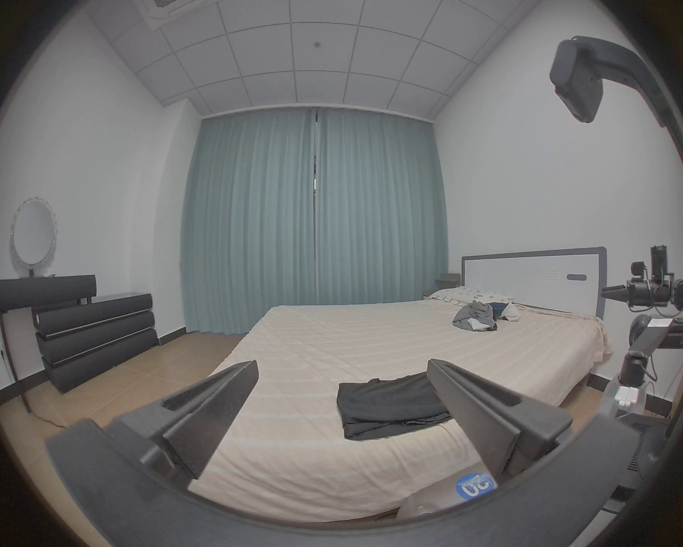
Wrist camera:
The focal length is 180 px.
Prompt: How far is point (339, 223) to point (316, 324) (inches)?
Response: about 50 inches

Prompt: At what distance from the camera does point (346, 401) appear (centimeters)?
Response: about 38 centimeters

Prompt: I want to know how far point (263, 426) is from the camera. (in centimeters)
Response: about 31 centimeters

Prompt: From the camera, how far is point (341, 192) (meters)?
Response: about 2.01 meters

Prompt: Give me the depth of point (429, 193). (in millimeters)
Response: about 2122 millimeters

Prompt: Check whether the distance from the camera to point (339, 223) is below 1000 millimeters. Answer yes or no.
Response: no

